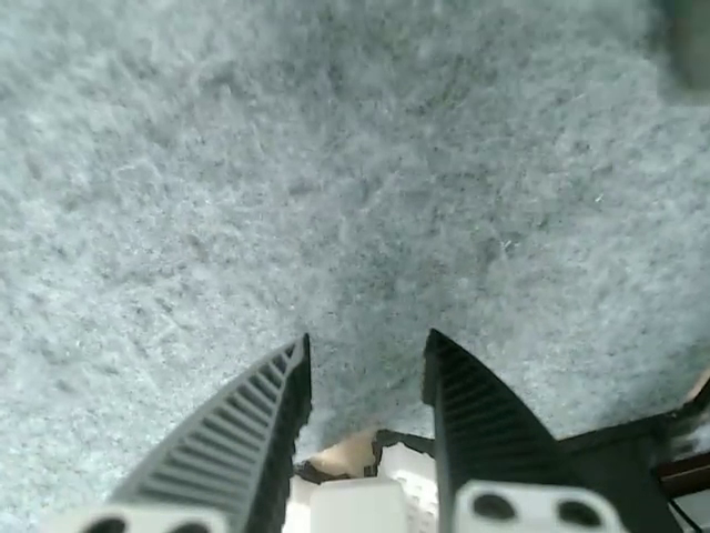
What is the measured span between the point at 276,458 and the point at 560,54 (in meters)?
0.131

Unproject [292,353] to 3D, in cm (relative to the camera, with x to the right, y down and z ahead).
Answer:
(-1.5, 2.0, 11.9)

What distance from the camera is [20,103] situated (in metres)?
0.143

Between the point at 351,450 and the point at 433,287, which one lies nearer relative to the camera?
the point at 433,287

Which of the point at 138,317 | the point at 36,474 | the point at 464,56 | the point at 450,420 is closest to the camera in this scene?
the point at 450,420

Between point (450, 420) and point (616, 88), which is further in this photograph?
point (616, 88)

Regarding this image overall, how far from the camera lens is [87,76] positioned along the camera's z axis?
14.0 centimetres

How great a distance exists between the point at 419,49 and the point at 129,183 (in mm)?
97

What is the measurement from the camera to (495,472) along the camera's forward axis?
0.272ft

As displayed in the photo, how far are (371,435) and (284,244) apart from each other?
4.41 inches

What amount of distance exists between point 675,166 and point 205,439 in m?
0.165

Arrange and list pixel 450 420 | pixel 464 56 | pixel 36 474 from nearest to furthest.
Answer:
1. pixel 450 420
2. pixel 464 56
3. pixel 36 474

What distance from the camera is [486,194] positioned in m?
0.168

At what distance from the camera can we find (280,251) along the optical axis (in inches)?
6.93

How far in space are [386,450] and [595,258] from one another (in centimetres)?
13.0

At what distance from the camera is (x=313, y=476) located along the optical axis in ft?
0.831

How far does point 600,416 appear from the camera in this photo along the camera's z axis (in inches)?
9.48

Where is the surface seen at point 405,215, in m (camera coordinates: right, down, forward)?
(0.018, -0.018, 0.171)

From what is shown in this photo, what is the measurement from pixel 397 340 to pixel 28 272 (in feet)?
0.450

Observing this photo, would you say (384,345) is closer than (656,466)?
Yes

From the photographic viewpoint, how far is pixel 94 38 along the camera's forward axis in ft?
0.442

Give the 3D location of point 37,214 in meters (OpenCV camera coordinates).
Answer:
(-0.102, -0.017, 0.163)

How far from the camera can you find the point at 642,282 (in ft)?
0.634
